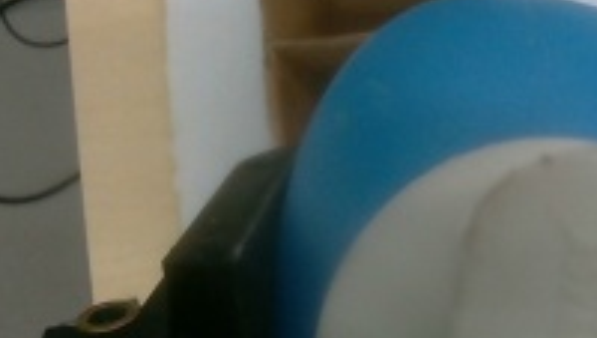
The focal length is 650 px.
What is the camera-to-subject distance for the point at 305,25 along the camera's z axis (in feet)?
1.186

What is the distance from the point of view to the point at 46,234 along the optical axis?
1.322m

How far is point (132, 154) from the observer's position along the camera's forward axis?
0.512 metres

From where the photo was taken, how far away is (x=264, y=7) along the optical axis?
0.291m

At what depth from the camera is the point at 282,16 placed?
313 millimetres

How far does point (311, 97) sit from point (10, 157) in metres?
1.130

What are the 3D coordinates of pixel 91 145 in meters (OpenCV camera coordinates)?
(-0.152, -0.018, 0.522)

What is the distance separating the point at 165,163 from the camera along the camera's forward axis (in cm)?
50.4

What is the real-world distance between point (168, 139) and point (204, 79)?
5.4cm

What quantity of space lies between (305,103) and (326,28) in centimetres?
9.8

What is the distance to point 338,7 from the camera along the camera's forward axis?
0.441 meters

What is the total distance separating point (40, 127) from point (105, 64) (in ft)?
2.873

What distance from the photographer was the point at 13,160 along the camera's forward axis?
1341 millimetres

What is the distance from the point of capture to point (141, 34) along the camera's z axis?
1.675ft

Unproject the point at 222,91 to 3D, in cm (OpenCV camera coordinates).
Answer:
(-5.1, -5.5, 47.9)

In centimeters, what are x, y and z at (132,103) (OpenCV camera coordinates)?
(-11.9, -4.9, 51.2)
